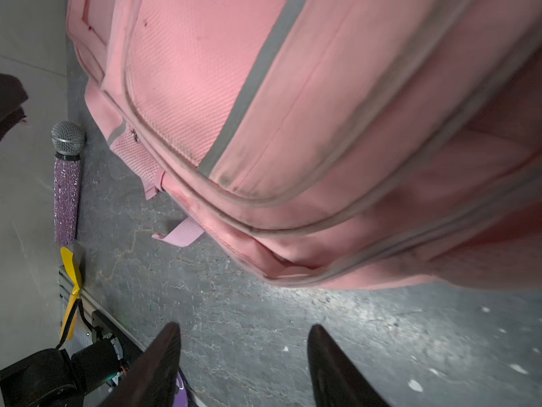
The offset in depth of the glittery microphone at [66, 182] relative to the spot at pixel [438, 171] is 30 cm.
The backpack at [320, 140] has a depth from the camera of 11 cm.
As the crow flies, the backpack at [320, 140] to the glittery microphone at [66, 182] is 51 cm.
